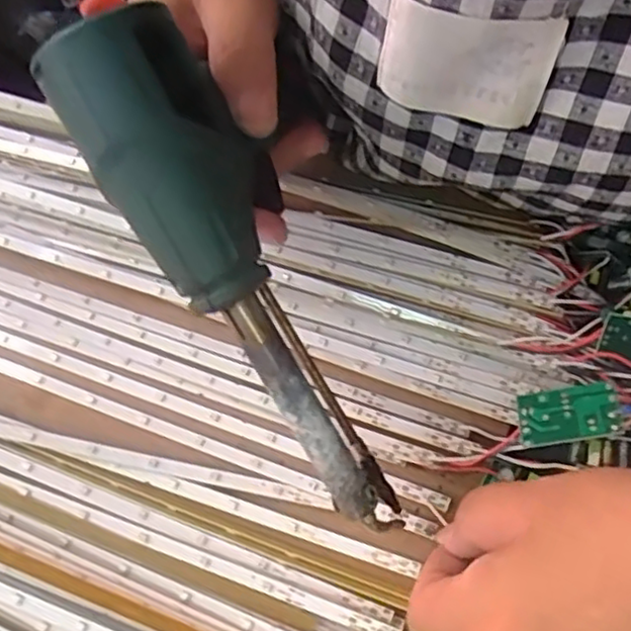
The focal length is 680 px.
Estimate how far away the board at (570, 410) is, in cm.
24.5
